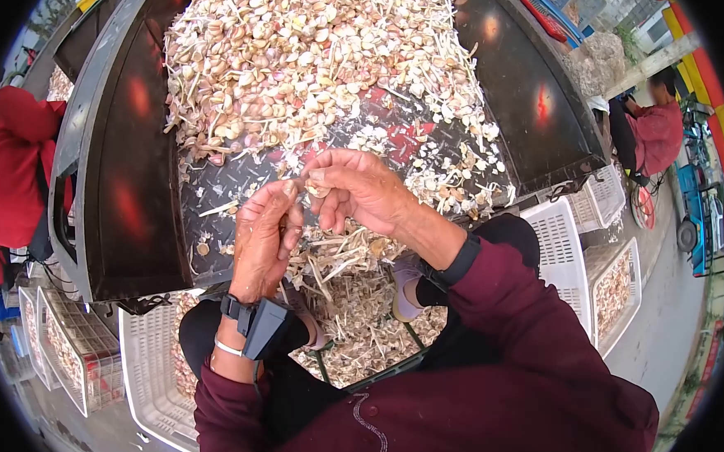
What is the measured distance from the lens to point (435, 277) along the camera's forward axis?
12.53 inches

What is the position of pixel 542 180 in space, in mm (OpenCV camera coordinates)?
(340, -83, 385)

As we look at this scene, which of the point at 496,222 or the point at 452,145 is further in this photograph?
the point at 452,145

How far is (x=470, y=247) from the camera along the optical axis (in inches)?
10.44

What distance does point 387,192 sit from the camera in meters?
0.257

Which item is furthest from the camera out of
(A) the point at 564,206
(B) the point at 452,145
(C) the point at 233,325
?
(A) the point at 564,206

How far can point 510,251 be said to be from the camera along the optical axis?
0.275 meters

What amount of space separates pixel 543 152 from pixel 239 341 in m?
0.548

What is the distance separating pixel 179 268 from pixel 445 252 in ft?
1.321

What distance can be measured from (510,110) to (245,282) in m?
0.537

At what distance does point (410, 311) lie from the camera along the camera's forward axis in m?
0.660

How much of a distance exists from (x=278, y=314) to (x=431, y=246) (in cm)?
18.0

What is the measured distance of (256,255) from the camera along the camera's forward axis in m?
0.247

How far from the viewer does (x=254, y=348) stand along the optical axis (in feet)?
0.714

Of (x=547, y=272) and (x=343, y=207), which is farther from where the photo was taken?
(x=547, y=272)

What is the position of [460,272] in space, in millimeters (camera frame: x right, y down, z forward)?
(115, 54, 279)

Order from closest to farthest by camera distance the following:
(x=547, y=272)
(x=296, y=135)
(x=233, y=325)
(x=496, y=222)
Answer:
1. (x=233, y=325)
2. (x=496, y=222)
3. (x=296, y=135)
4. (x=547, y=272)

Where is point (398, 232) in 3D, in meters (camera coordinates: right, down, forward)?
(0.041, 0.008, 0.289)

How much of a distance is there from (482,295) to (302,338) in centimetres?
46.8

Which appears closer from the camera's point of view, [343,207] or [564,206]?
[343,207]

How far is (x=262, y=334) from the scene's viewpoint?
0.222 metres

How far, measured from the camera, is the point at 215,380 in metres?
0.217

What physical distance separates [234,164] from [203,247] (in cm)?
15.7
